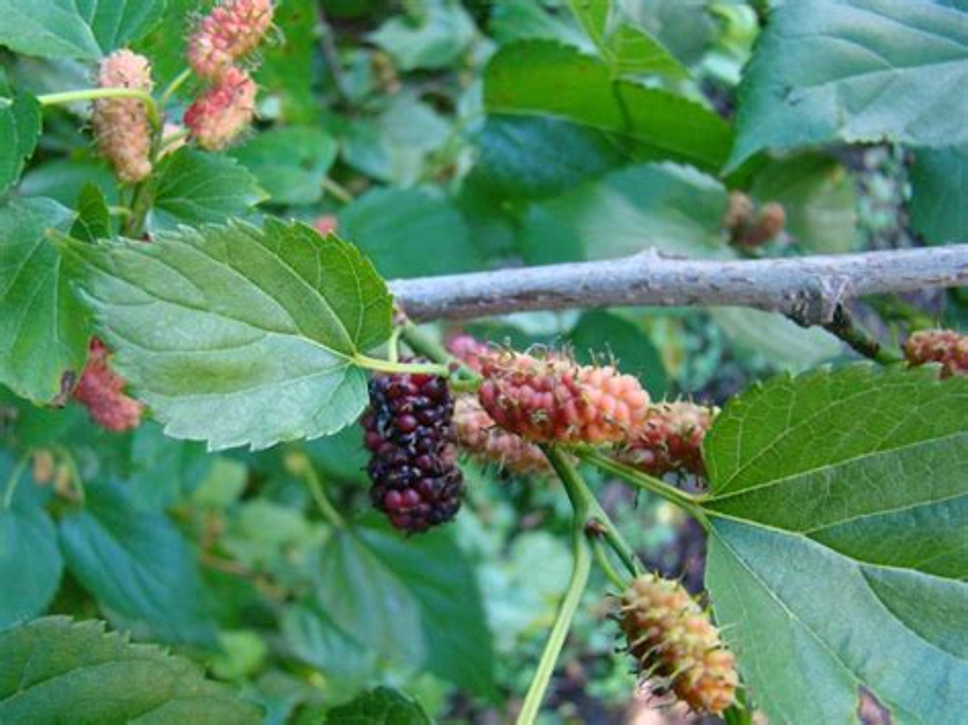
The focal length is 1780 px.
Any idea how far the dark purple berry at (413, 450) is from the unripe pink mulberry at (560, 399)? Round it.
~1 inch.

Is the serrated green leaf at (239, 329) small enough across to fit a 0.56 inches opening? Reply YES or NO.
NO.

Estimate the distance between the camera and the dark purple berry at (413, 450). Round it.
~10 inches.

